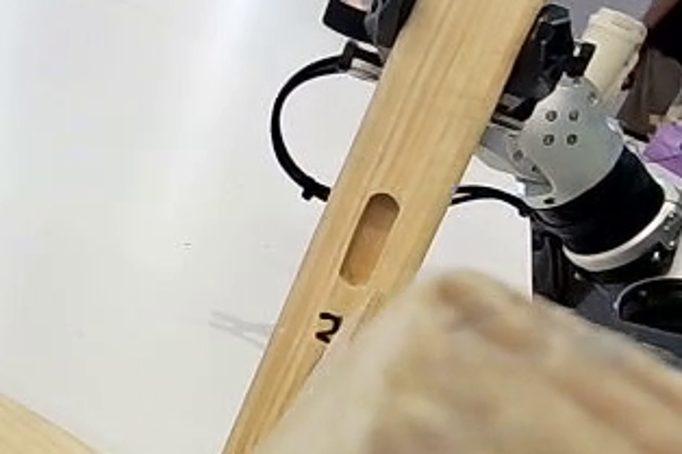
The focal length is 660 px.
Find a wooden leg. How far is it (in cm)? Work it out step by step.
Pixel: (424, 105)
Edge pixels: (341, 172), (441, 219)
Span in pixels = sqrt((441 - 341)^2 + (219 - 172)^2) = 110 px
Physical span ≈ 3.5 cm
Distance = focal length * physical span / span in pixels = 660 * 3.5 / 110 = 21.0 cm
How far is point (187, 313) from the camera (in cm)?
39.8
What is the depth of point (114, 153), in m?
0.53
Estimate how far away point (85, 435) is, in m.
0.30
